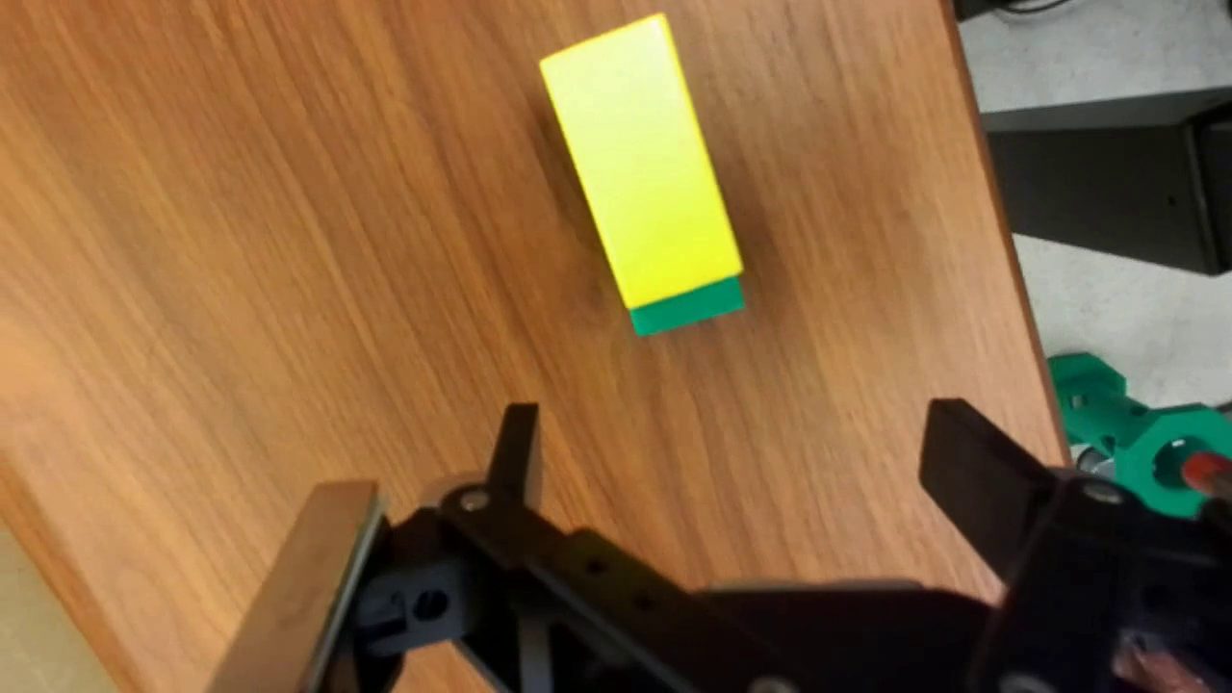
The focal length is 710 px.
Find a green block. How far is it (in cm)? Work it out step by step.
Pixel: (716, 299)
Edge pixels: (633, 325), (741, 291)
Apparent size = √((741 - 633)² + (325 - 291)²) = 113 px
Physical size ≈ 2.9 cm
Distance = focal length · physical size / apparent size = 710 · 2.9 / 113 = 18.2 cm
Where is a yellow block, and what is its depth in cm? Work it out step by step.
Pixel: (613, 78)
Edge pixels: (582, 183), (703, 142)
Apparent size = √((703 - 582)² + (183 - 142)²) = 128 px
Physical size ≈ 2.8 cm
Distance = focal length · physical size / apparent size = 710 · 2.8 / 128 = 15.5 cm
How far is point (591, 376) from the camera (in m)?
0.221
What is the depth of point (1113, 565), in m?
0.092
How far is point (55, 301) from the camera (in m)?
0.216
